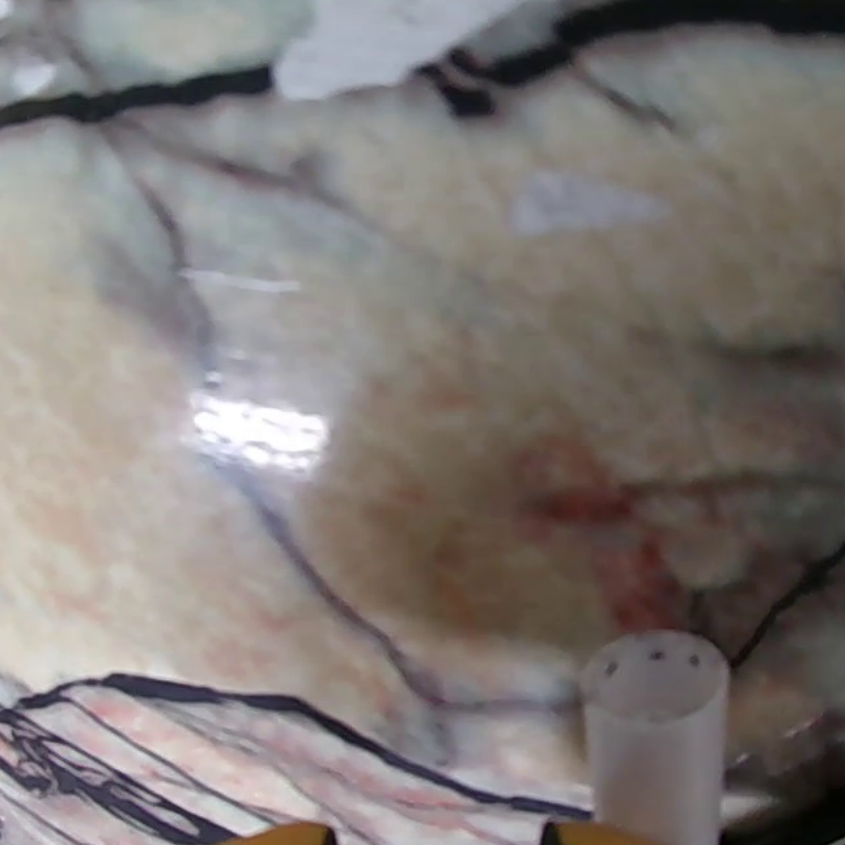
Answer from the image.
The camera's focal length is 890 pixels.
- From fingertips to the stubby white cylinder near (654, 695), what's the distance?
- roughly 24 mm
